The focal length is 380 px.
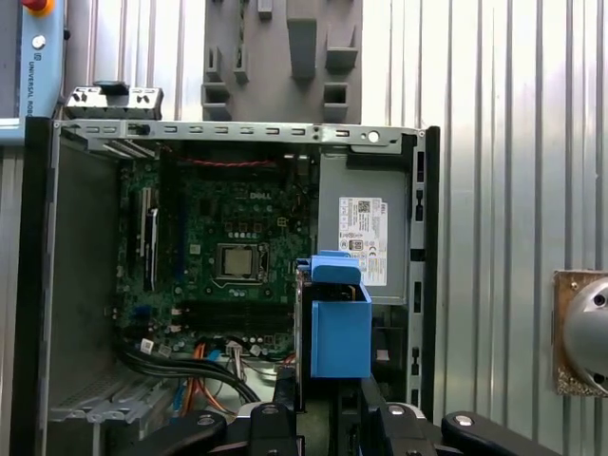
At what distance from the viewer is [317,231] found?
33.3 cm

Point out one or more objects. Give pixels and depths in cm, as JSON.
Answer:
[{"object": "power supply", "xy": [365, 228], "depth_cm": 33.1}, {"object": "disk", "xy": [339, 331], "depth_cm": 12.3}, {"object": "CPU socket", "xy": [237, 259], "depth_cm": 46.9}]

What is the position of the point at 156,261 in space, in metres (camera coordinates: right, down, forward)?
(-0.159, 0.031, 0.402)

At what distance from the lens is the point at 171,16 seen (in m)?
0.501

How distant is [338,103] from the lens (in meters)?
0.475

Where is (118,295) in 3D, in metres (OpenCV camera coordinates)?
(-0.234, 0.079, 0.469)

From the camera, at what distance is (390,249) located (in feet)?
1.082

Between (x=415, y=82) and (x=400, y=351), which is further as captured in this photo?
(x=415, y=82)

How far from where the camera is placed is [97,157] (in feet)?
1.362

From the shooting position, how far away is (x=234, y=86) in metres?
0.489

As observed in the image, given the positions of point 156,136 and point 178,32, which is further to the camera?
point 178,32

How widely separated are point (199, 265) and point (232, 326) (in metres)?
0.087

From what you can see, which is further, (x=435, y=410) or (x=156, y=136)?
(x=435, y=410)

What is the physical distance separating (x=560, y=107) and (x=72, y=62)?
2.147 feet

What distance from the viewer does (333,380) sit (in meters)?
0.131

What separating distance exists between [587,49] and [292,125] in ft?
1.473

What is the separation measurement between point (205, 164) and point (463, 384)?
418 millimetres

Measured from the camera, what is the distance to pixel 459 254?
48.7cm
